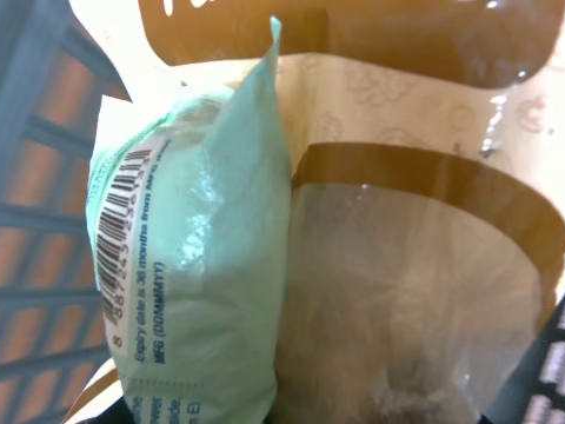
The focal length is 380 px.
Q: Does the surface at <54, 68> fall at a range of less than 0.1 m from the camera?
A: no
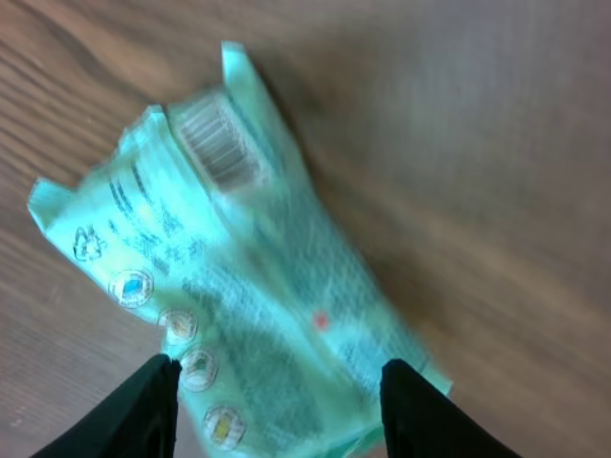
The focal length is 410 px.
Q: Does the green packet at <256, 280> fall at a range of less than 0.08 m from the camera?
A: no
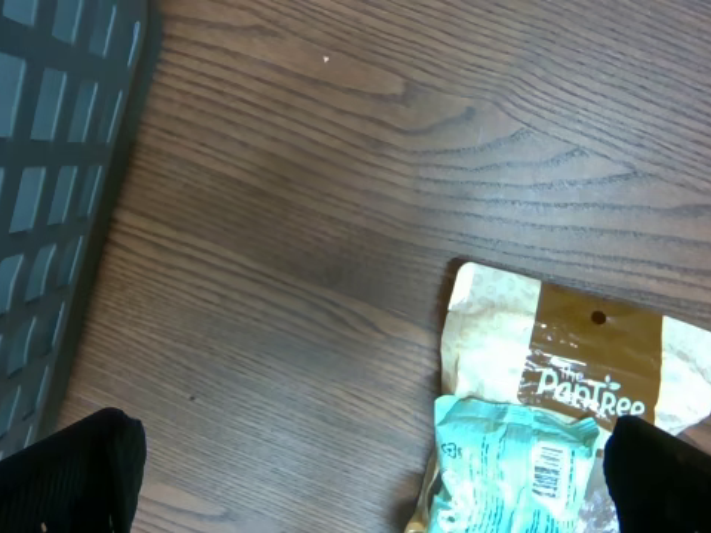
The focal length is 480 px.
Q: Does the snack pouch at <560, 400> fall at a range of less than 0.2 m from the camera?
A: no
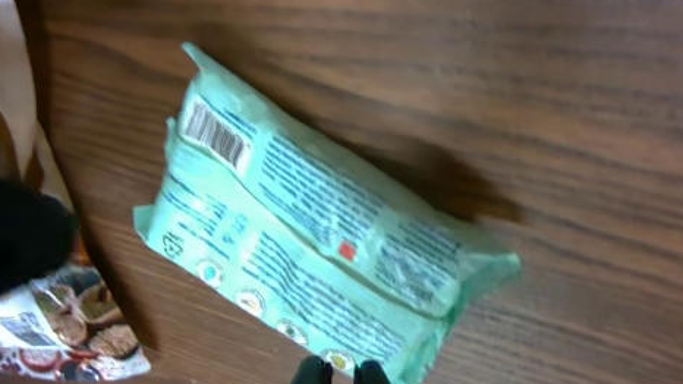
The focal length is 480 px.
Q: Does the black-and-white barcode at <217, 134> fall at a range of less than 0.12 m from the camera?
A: no
